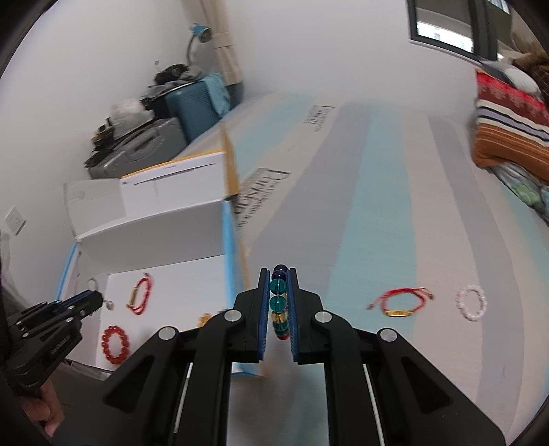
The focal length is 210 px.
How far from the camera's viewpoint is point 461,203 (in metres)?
0.414

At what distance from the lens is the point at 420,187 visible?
18.62 inches

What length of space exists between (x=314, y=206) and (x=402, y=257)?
214 millimetres

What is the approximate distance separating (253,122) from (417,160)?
687 millimetres

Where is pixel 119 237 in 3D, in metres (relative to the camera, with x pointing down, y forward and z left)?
(0.024, 0.297, 0.287)

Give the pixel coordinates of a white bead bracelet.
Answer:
(472, 304)

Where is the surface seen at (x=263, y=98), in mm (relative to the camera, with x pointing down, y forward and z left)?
(-694, 1028, 93)

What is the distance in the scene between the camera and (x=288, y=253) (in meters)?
0.368

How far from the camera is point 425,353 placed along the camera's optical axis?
20.5 cm

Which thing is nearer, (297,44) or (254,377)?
(254,377)

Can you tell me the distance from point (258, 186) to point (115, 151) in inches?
25.14

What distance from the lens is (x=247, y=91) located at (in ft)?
3.672

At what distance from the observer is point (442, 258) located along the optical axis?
1.026 ft

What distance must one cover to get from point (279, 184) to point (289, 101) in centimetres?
70.5

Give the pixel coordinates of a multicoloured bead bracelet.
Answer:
[279,302]

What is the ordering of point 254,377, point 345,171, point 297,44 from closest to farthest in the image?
1. point 254,377
2. point 345,171
3. point 297,44

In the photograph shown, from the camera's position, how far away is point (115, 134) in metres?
0.626

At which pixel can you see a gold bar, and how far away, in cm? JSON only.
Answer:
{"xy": [398, 313], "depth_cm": 25.5}

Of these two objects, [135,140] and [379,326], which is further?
[135,140]

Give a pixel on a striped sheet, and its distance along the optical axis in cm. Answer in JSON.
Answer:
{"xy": [377, 206], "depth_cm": 43.7}

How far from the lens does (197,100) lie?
33.82 inches
